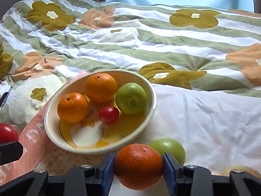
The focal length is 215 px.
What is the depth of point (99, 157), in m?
0.32
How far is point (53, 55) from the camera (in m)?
1.01
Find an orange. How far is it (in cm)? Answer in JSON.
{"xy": [139, 170], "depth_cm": 12.2}
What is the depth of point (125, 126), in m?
0.35
